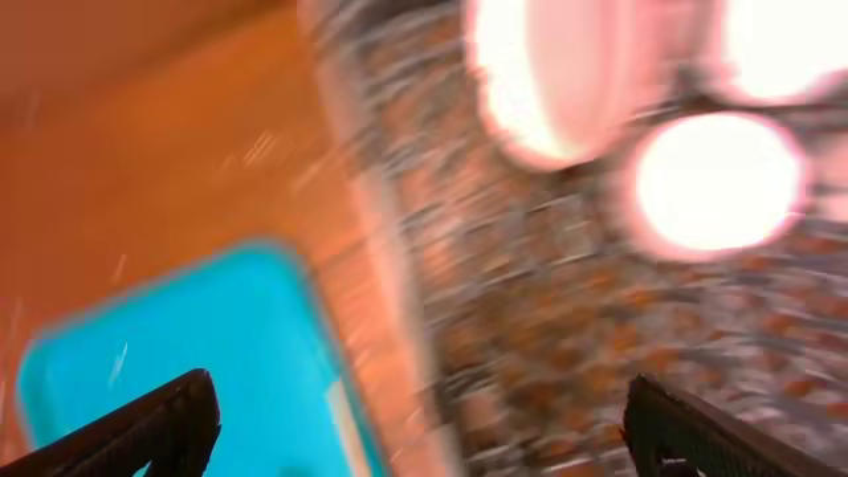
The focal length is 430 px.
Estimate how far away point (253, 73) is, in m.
0.426
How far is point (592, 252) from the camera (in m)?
0.382
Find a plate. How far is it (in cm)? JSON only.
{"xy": [550, 66], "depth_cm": 32.1}
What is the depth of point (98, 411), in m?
0.414
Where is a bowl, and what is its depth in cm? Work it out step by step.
Position in the image: (717, 179)
Edges: (693, 116), (727, 255)
Size in the image = √((727 - 693)² + (255 - 116)²) = 143 px
Real size ≈ 10.2 cm
Depth = focal length × real size / size in the image = 430 × 10.2 / 143 = 30.7 cm
